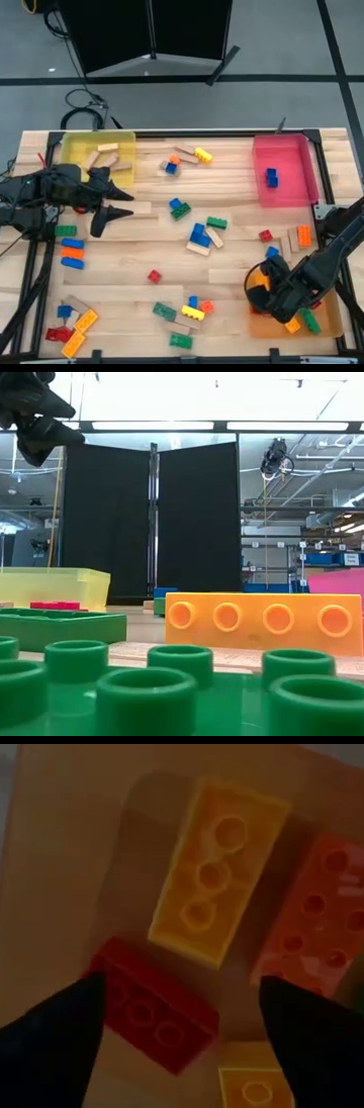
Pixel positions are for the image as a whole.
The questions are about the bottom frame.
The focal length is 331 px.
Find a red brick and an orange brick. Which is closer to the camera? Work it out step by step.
Red brick: pixel (153, 1012), depth: about 14.3 cm
Orange brick: pixel (330, 916), depth: about 11.8 cm
Comparison: 11.8 < 14.3
Closer: orange brick
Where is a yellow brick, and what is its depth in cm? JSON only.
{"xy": [218, 871], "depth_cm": 12.2}
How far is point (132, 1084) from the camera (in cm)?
19.4
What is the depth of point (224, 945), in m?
0.127
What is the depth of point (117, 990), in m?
0.144
